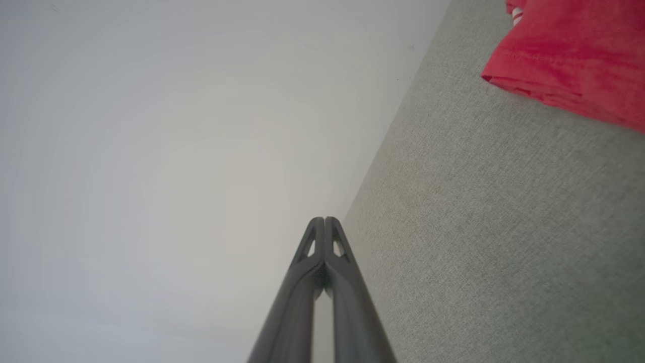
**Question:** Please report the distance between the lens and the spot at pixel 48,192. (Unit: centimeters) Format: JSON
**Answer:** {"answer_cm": 53.1}

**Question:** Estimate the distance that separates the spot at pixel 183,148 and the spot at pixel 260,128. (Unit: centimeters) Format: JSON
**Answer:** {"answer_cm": 18.6}

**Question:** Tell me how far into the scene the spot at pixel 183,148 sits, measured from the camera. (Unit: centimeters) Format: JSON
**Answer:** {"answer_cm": 57.5}

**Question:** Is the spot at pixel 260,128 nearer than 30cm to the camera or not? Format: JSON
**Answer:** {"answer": false}

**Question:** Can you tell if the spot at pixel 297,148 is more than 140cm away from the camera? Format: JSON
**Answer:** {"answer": false}

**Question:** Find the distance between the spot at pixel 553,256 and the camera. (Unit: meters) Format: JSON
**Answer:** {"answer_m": 0.126}

